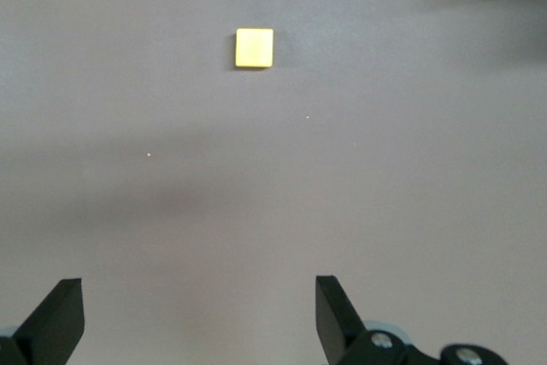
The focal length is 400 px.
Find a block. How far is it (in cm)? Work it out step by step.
Location: (254, 47)
Edges: (254, 28), (254, 69)
Size in the image = 69 − 28 = 41 px
Physical size ≈ 5.4 cm
Distance = focal length × physical size / size in the image = 400 × 5.4 / 41 = 52.7 cm
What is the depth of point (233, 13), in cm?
56.9
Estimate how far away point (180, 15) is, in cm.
57.2
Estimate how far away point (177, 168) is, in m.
0.608
